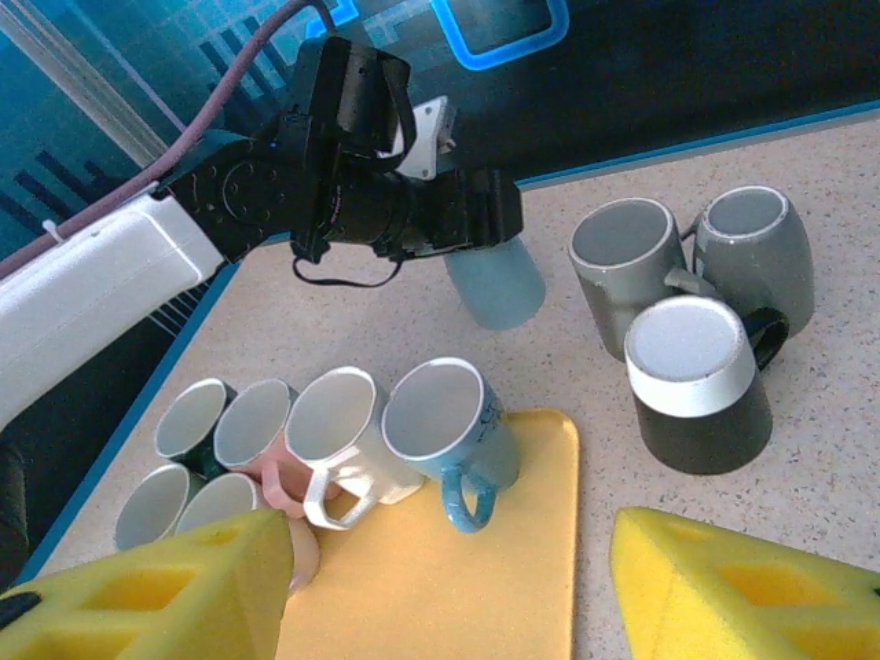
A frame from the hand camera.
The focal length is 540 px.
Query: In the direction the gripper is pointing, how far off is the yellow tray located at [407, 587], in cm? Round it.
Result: 22 centimeters
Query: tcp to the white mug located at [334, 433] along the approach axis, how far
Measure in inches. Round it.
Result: 11 inches
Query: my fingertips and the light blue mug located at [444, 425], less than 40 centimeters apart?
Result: Yes
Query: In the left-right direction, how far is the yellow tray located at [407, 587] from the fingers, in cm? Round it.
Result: Left 3 centimeters
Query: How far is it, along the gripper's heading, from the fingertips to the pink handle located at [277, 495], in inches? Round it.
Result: 10 inches
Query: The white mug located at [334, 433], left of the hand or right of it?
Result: Left
